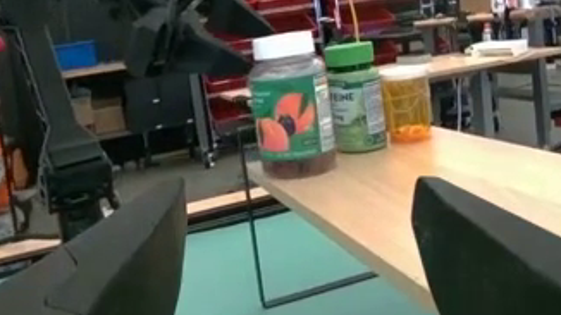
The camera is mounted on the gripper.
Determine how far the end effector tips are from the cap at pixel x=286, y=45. About 14.2 inches straight-line.
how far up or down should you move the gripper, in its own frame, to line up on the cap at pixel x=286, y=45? Move the gripper 2.5 inches down.
